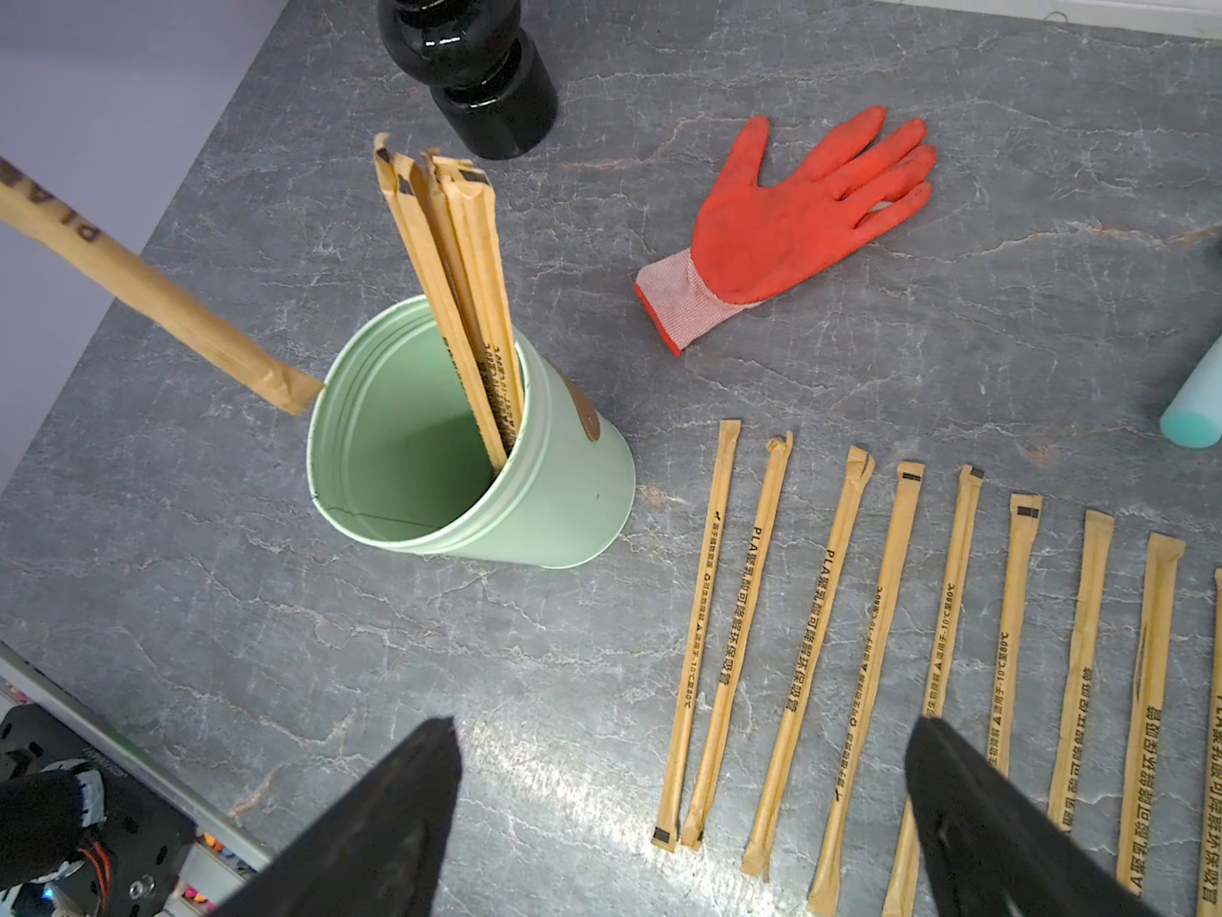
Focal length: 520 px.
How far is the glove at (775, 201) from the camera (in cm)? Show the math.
Actual span ≈ 22.0 cm
Edges: (635, 284), (916, 119)
Span in the image = √((916 - 635)² + (284 - 119)²) = 326 px
Distance from the camera = focal length · actual span / span in the image = 520 · 22.0 / 326 = 35.1 cm
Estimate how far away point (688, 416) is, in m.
0.361
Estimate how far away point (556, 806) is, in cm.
32.0
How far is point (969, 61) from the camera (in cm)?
38.3
